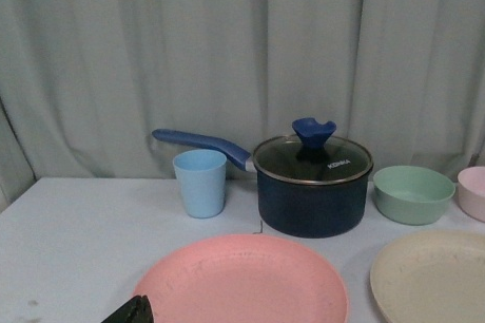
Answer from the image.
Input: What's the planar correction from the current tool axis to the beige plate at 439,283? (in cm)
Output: The sideways and vertical offset from the gripper's axis to the beige plate at 439,283 is 18.2 centimetres to the right and 24.8 centimetres down.
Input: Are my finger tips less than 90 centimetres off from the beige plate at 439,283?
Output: Yep.
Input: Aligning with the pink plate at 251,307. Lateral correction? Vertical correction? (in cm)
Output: That's 3.5 centimetres to the left and 25.2 centimetres down.
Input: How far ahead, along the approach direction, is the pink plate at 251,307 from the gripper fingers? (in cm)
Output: Around 26.8 centimetres to go.
